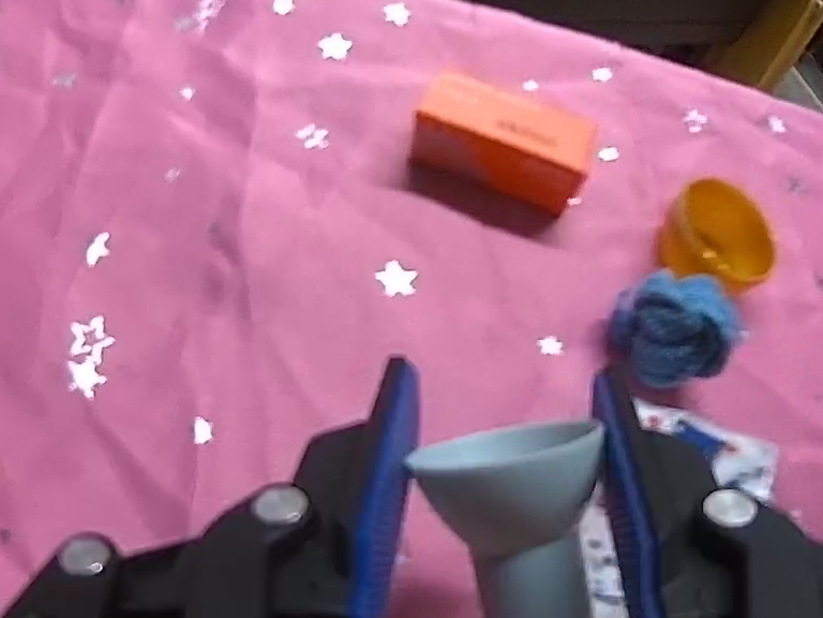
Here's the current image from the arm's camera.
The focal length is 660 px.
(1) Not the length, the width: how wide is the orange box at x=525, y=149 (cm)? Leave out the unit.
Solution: 3.1
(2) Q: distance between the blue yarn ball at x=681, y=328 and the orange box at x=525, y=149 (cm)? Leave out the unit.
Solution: 7.1
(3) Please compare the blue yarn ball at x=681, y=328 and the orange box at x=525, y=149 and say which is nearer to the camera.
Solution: blue yarn ball
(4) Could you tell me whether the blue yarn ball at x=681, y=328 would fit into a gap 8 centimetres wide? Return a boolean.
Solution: True
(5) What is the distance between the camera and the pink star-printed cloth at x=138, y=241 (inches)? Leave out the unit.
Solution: 6.5
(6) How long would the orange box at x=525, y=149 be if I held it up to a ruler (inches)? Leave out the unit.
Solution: 2.2
